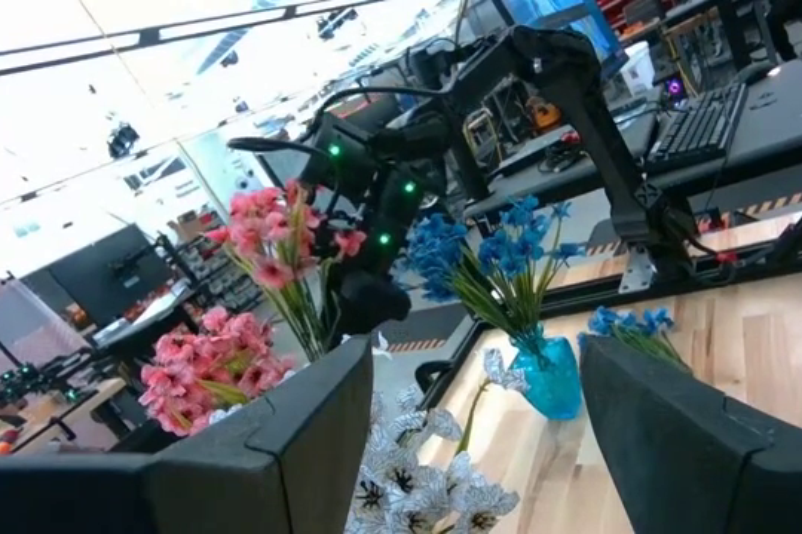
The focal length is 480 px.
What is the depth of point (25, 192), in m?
3.843
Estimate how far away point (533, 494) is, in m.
0.539
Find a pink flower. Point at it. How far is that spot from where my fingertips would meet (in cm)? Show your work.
Where the fingertips would meet: at (479, 355), depth ≈ 11.0 cm
Pink flower: at (274, 273), depth ≈ 41.0 cm
Ahead = object depth − fingertip depth = 41.0 − 11.0 = 30.0 cm
Right of the fingertips ≈ -14.7 cm
Down from the fingertips ≈ -1.7 cm
Distance = √(ahead² + right² + down²) = √(30.0² + (-14.7)² + (-1.7)²) = 33.5 cm
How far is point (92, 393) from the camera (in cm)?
251.6
